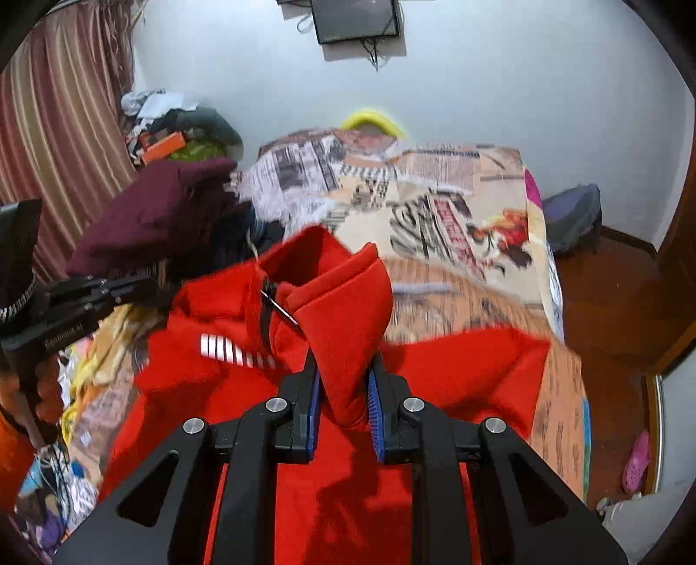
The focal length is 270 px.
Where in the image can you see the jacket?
(457,370)

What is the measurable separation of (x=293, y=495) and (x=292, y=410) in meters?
0.143

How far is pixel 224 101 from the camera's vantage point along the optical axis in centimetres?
126.2

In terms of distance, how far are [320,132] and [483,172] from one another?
46.2 centimetres

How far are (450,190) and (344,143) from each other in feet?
1.028

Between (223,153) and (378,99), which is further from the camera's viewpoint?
(223,153)

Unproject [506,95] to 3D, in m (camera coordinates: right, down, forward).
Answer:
(0.800, -0.926, 0.838)

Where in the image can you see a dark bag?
(574,217)

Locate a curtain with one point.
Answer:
[52, 131]

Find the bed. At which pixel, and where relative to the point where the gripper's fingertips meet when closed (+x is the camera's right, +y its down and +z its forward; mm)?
[457, 209], offset (254, -210, 394)

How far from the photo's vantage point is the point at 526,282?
1.287 ft

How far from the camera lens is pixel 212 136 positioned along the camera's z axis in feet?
4.373

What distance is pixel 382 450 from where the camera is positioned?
66 millimetres

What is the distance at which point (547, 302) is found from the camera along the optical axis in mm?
376

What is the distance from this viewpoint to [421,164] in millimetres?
571

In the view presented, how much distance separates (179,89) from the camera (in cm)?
120.2

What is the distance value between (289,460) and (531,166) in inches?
63.12

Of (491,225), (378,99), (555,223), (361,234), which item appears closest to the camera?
(361,234)

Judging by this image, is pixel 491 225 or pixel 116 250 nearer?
pixel 116 250

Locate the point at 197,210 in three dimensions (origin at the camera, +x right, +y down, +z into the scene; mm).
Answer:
(-174, -97, 287)

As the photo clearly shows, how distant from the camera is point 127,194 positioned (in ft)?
1.134
